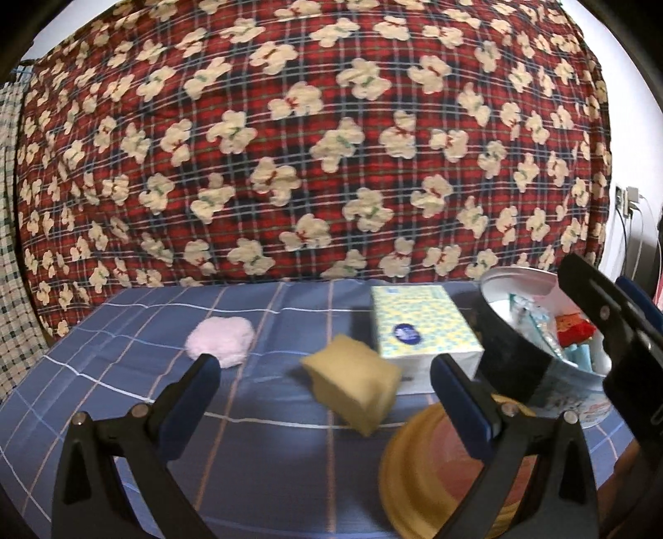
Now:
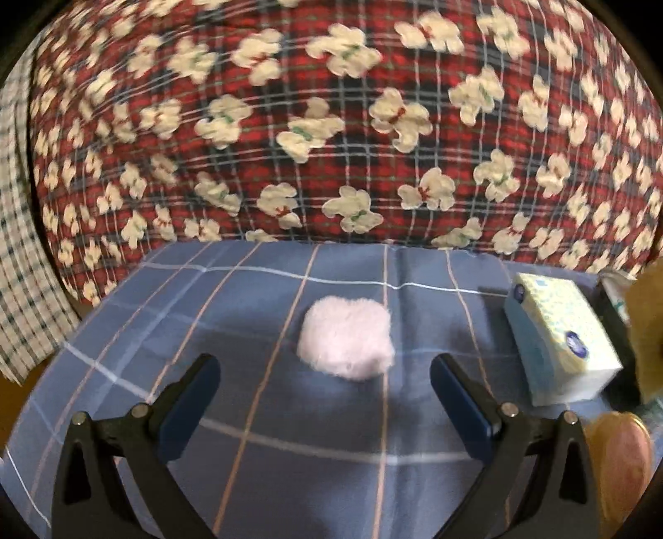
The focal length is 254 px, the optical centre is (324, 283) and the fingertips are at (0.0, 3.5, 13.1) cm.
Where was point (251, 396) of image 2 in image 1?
[155, 379]
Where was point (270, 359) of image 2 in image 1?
[173, 359]
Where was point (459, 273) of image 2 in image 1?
[338, 298]
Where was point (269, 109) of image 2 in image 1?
[185, 184]
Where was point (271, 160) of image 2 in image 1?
[188, 223]
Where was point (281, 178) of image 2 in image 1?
[196, 236]
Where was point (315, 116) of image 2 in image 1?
[215, 187]
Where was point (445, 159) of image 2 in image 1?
[315, 205]
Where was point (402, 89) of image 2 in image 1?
[274, 156]
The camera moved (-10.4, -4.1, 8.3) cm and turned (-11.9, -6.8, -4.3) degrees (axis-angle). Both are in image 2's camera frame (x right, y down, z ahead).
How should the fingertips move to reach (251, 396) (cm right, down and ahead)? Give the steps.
In image 1: (155, 379)
Lens distortion: too large to triangulate
Depth by eye ~ 16.8 cm
Right of the camera ~ -5.4 cm
Down from the camera ~ 8.3 cm
From the fingertips = (right, down, depth) - fingertips = (-5.4, 8.3, 16.8) - (0.0, 3.5, 13.1) = (-5.4, 4.8, 3.7) cm
Between the fingers? no
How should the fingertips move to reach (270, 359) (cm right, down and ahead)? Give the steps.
In image 1: (173, 359)
Lens distortion: too large to triangulate
Depth by eye ~ 19.7 cm
Right of the camera ~ -4.4 cm
Down from the camera ~ 6.2 cm
From the fingertips = (right, down, depth) - fingertips = (-4.4, 6.2, 19.7) - (0.0, 3.5, 13.1) = (-4.4, 2.7, 6.6) cm
Between the fingers? no
